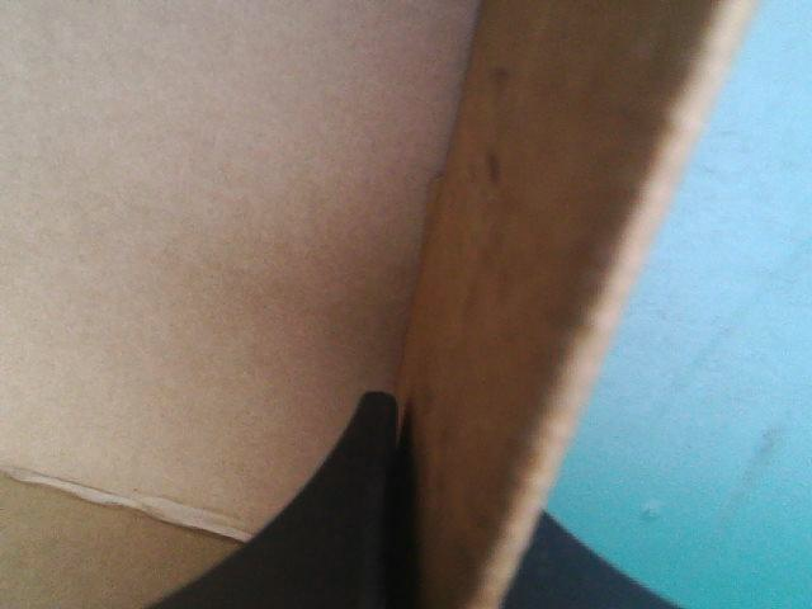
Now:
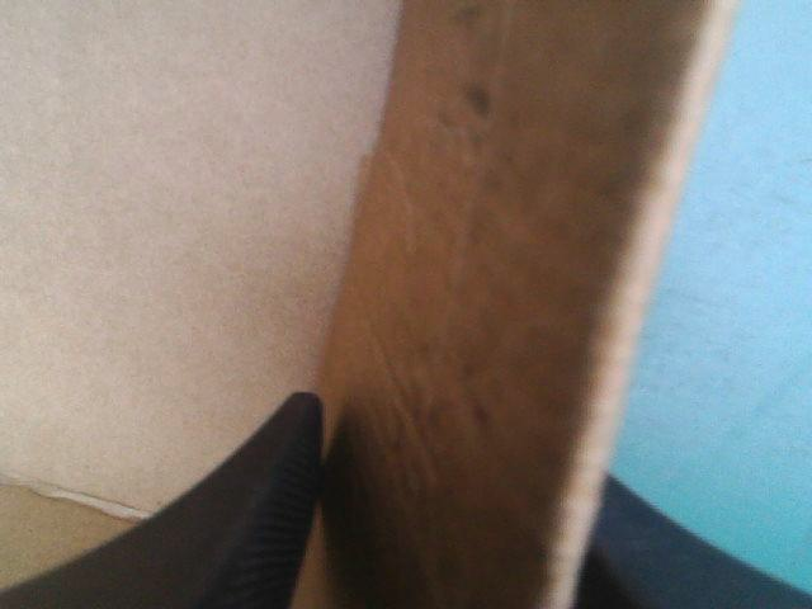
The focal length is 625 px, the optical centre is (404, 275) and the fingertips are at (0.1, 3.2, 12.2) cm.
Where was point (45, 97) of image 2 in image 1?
[8, 83]
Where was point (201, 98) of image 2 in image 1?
[182, 93]
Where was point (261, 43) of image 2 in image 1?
[245, 39]
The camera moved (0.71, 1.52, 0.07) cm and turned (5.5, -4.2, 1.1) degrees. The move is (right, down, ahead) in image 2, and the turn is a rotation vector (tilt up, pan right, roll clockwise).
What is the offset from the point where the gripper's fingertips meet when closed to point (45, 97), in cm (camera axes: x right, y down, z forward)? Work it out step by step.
Match in image 1: (8, 83)
Lens distortion: small
Without the rotation = (8, 83) rotated by (-5.5, 4.2, -1.1) degrees = (75, 160)
Disparity in y = 160 − 97 = 63 px
Pixels from centre = 160 − 275 = -115 px
Depth = (focal length × move down − pixels from centre × move ahead) / disparity = (625 × 1.52 − (-115) × 0.07) / 63 = (950 − (-8.05)) / 63 = 958.05 / 63 = 15.2 cm
Right of the camera = (x − centre x) × depth / focal length = (45 − 404) × 15.2 / 625 = -8.7 cm
Down from the camera = (y − centre y) × depth / focal length = (97 − 275) × 15.2 / 625 = -4.3 cm
From the fingertips = (right, down, depth) − fingertips = (-8.7, -4.3, 15.2) − (0.1, 3.2, 12.2) = (-8.8, -7.5, 3.0) cm
Between the fingers? no
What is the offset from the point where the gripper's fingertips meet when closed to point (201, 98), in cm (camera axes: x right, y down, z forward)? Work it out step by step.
Match in image 1: (182, 93)
Lens distortion: small
Without the rotation = (182, 93) rotated by (-5.5, 4.2, -1.1) degrees = (234, 163)
Disparity in y = 163 − 98 = 65 px
Pixels from centre = 163 − 275 = -112 px
Depth = (focal length × move down − pixels from centre × move ahead) / disparity = (625 × 1.52 − (-112) × 0.07) / 65 = (950 − (-7.84)) / 65 = 957.84 / 65 = 14.7 cm
Right of the camera = (x − centre x) × depth / focal length = (201 − 404) × 14.7 / 625 = -4.8 cm
Down from the camera = (y − centre y) × depth / focal length = (98 − 275) × 14.7 / 625 = -4.2 cm
From the fingertips = (right, down, depth) − fingertips = (-4.8, -4.2, 14.7) − (0.1, 3.2, 12.2) = (-4.9, -7.4, 2.5) cm
Between the fingers? no
